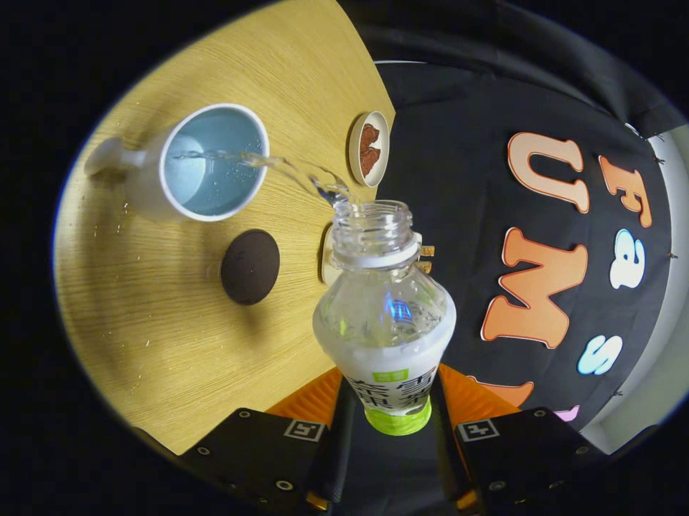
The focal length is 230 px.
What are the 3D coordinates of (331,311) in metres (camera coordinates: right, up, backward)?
(-0.005, -0.024, -0.090)

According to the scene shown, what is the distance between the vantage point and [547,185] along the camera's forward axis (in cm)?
44.7

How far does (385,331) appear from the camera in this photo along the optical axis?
78 mm

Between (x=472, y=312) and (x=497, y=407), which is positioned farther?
(x=472, y=312)

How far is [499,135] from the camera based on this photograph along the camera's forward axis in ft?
1.642

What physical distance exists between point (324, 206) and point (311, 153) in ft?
0.383

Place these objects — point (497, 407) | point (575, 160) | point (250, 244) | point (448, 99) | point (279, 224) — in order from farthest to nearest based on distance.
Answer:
point (448, 99)
point (575, 160)
point (279, 224)
point (250, 244)
point (497, 407)

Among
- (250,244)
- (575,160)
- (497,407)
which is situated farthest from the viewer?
(575,160)

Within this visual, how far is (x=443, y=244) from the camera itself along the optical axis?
0.564 metres

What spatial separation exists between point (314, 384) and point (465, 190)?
2.023ft

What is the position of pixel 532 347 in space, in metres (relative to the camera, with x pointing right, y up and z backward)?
(0.511, -0.291, -0.454)

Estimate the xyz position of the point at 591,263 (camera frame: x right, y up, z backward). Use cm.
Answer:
(68.3, -0.7, -38.7)

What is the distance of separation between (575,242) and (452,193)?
398 mm

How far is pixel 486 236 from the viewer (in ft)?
1.706

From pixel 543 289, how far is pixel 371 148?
0.606m

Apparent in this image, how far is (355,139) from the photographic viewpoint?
41.7cm

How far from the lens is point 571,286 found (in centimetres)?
41.3

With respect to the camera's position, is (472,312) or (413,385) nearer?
(413,385)

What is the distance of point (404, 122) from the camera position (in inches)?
24.25

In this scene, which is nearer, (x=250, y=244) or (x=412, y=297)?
(x=412, y=297)

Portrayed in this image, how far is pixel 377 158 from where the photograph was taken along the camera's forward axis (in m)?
0.530

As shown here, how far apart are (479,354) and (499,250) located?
336mm

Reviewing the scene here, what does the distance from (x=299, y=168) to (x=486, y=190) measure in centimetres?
48.3
